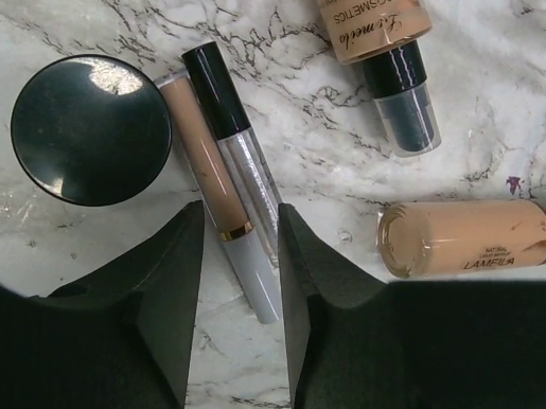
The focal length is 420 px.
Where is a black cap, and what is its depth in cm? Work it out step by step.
Location: (207, 69)
Opposite edges: (197, 47), (233, 134)
Span in the image = √((233 − 197)² + (134 − 47)²) = 94 px
Actual span ≈ 3.3 cm
Depth = focal length × actual span ÷ span in the image = 420 × 3.3 ÷ 94 = 14.7 cm
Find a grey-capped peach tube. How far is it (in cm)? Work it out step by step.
Location: (242, 245)
Opposite edges: (168, 76), (276, 320)
Span in the image = √((276 − 168)² + (320 − 76)²) = 267 px
Actual span ≈ 10.8 cm
Depth = focal length × actual span ÷ span in the image = 420 × 10.8 ÷ 267 = 17.0 cm
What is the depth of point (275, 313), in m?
0.173
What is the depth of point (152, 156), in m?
0.127
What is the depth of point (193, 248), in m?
0.126
